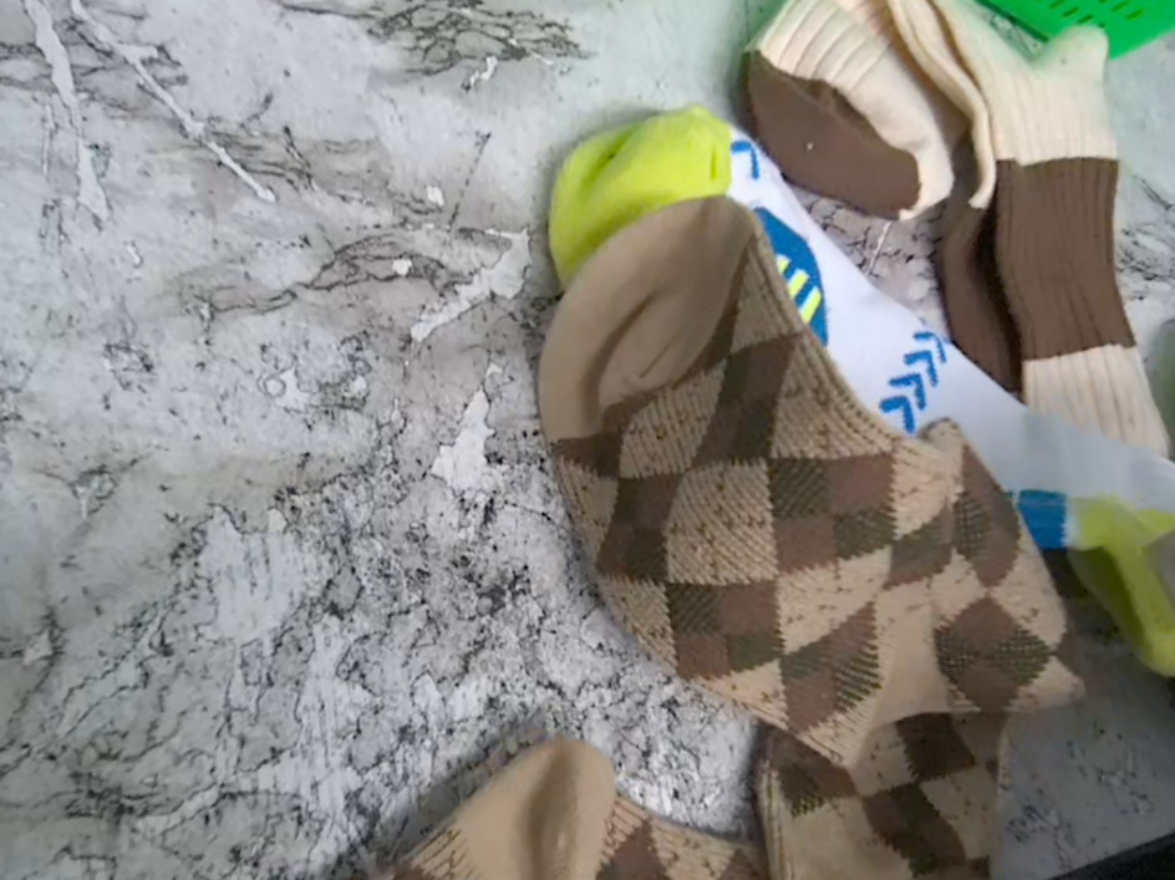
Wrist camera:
the tan-brown argyle sock at <818, 562> est. width (inches) ... 2.8
length (the tan-brown argyle sock at <818, 562>) (inches) ... 5.4
